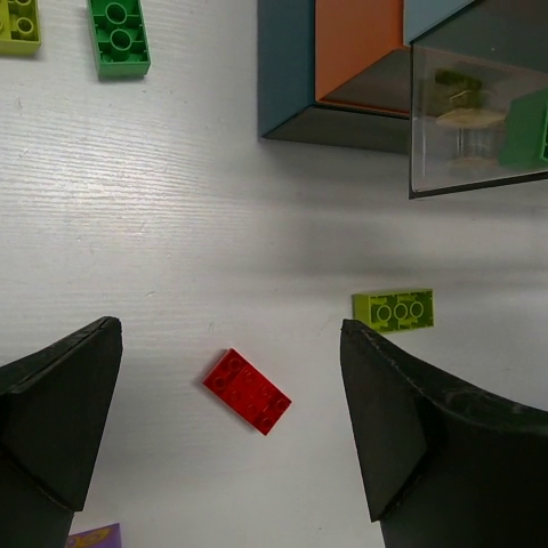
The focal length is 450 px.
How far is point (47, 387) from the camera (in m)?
0.095
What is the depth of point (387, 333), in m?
0.377
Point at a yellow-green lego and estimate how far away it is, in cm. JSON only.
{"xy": [3, 27], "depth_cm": 25.6}
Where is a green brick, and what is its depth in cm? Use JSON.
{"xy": [118, 22], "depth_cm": 28.6}
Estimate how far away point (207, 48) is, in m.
0.318
